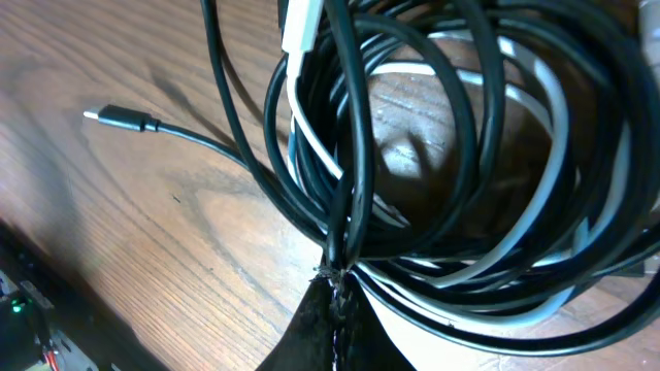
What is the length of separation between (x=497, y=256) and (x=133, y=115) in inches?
7.44

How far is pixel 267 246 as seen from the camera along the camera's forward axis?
0.550 ft

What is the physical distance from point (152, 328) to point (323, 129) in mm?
229

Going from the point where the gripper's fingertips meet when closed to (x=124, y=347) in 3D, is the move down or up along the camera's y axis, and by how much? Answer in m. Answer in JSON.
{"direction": "down", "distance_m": 0.100}

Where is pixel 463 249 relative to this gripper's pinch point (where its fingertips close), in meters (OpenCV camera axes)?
(0.042, -0.015, 0.008)

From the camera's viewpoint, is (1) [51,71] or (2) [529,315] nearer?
(2) [529,315]

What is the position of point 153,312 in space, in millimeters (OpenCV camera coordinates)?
(-128, 95, 245)

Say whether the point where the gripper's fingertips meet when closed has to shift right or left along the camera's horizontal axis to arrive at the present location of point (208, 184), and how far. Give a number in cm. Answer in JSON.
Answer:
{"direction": "left", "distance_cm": 6.2}

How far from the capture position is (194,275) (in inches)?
8.11

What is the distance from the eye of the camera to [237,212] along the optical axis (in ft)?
0.56

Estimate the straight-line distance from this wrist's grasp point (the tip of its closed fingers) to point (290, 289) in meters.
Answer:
0.08

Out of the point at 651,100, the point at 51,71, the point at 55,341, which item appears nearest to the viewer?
the point at 651,100

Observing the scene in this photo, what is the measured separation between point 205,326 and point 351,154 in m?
0.16

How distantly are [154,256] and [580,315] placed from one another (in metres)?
0.23

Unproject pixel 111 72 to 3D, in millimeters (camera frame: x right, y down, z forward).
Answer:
(-124, -64, 191)

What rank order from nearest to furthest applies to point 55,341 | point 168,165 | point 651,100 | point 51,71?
point 651,100, point 168,165, point 51,71, point 55,341

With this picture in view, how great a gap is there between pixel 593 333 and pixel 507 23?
0.290 ft

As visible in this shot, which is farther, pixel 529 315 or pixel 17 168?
pixel 17 168

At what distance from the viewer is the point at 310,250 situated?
0.15 m

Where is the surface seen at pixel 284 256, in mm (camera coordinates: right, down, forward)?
(-21, 35, 164)

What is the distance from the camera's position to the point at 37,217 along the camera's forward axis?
304 millimetres

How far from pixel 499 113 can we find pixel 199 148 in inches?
5.51

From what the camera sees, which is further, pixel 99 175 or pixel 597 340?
pixel 99 175

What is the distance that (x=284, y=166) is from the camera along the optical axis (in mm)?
128

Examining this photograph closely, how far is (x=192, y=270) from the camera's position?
0.20 metres

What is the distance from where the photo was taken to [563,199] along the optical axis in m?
0.09

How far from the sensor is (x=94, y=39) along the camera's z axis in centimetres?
19.0
